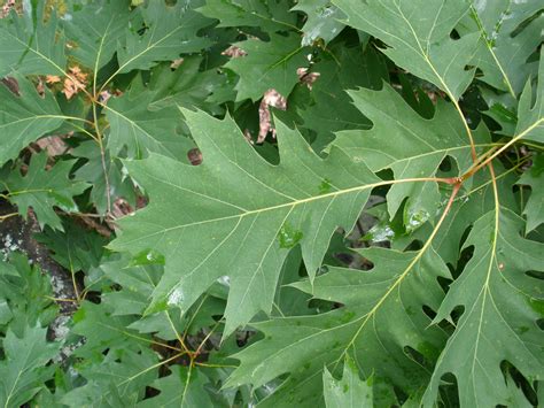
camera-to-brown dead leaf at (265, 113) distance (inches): 28.2
